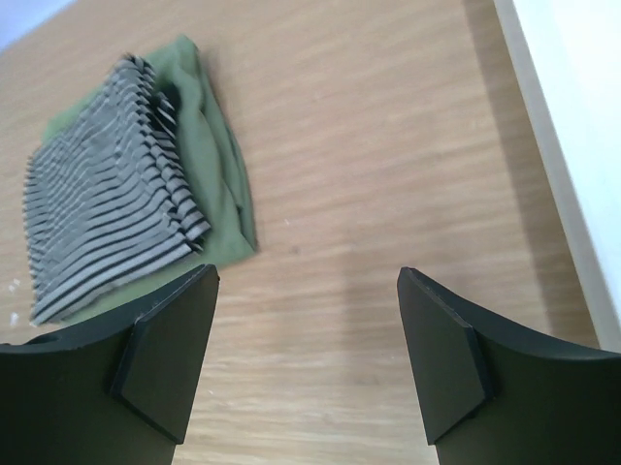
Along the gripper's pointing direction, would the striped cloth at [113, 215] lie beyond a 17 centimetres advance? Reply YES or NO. NO
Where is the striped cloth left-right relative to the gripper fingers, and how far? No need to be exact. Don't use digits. sixteen centimetres to the left
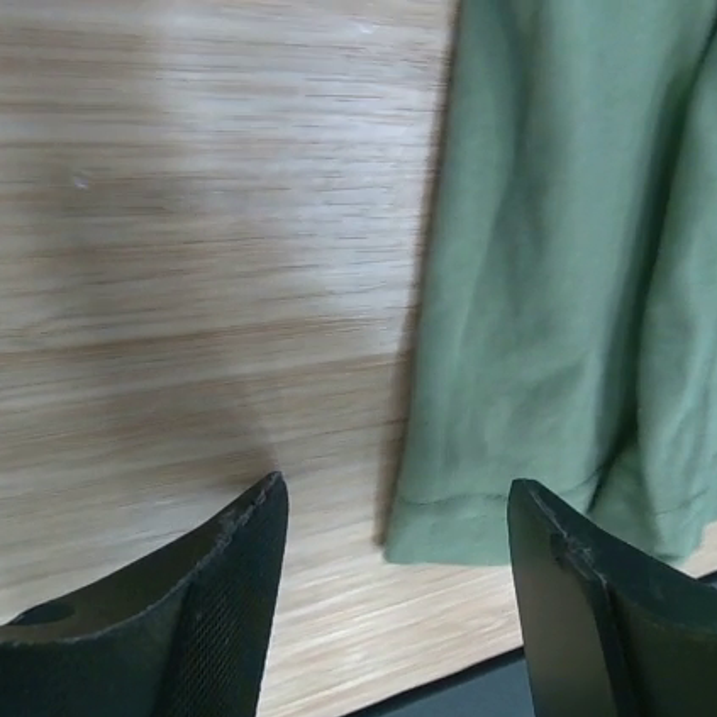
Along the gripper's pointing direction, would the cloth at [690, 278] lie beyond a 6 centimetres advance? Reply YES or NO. NO
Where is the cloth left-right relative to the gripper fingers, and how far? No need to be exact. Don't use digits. seven centimetres to the right
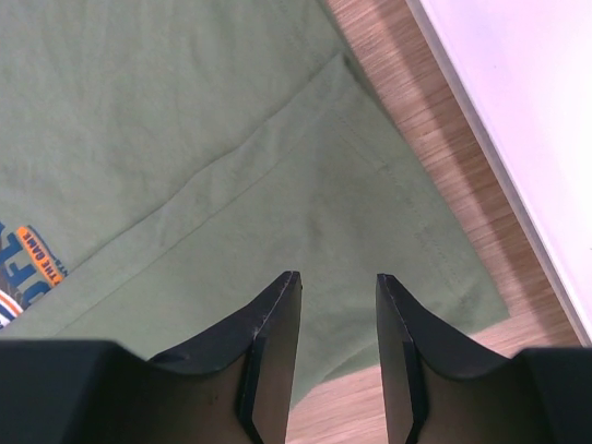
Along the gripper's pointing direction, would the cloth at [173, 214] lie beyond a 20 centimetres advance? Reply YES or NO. NO
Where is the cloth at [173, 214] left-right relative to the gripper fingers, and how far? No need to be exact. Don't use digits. ten centimetres to the left
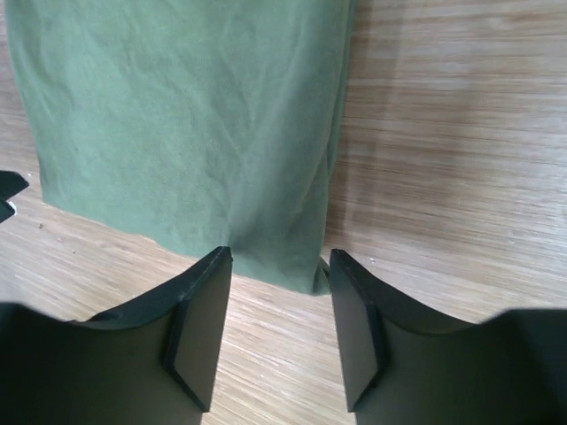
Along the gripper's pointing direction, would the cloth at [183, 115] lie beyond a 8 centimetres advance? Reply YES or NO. NO
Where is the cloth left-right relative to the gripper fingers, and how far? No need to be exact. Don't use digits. four centimetres to the left
